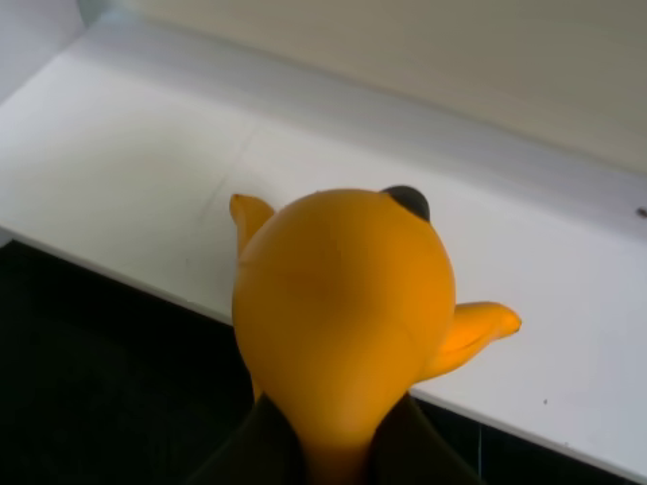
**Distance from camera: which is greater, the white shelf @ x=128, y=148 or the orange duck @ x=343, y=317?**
the white shelf

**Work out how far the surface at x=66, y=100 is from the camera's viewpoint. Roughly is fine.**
28 cm

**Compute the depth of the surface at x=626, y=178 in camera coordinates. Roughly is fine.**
28 cm

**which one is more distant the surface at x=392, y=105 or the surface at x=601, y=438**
the surface at x=392, y=105

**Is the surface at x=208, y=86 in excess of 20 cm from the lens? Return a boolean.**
true

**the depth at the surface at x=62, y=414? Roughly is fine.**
27 cm

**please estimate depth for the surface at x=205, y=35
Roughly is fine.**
32 cm

